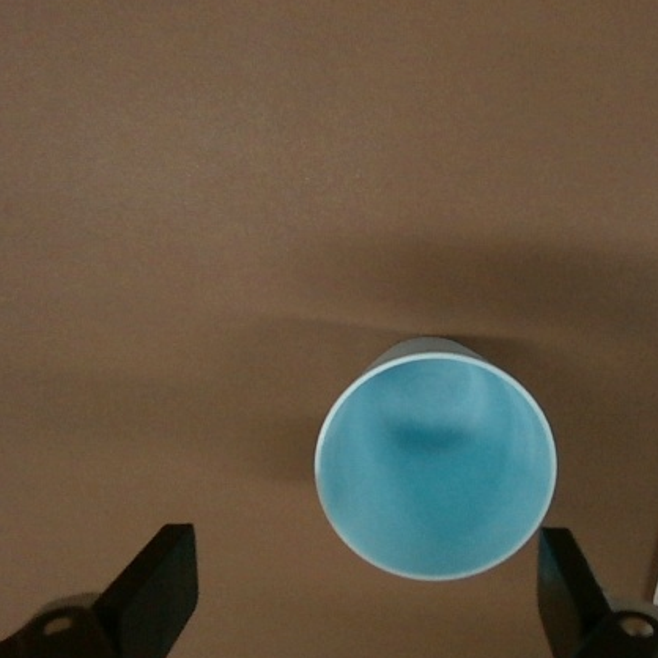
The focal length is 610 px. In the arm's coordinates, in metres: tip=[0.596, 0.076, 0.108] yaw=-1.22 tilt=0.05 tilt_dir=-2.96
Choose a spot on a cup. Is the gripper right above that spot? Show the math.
Cup: at (435, 463)
Spot straight below the gripper: (383, 444)
Error right in the picture: about 0.023 m
Error up in the picture: about -0.008 m
Picture right, in the arm's axes = (cos(yaw), sin(yaw)) = (cos(-1.22), sin(-1.22)) = (0.344, -0.939)
Picture up, in the arm's axes = (-sin(yaw), cos(yaw)) = (0.939, 0.344)
Move = error right * picture right + error up * picture up = 0.023 * (0.344, -0.939) + (-0.008) * (0.939, 0.344) = (0.000, -0.024) m
Goal = tip + move = (0.596, 0.076) + (0.000, -0.024) = (0.596, 0.052) m
Length of the move = sqrt(0.000^2 + (-0.024)^2) = 0.024 m
Lined up (within 0.02 m)? 0.024 >= 0.02, so no
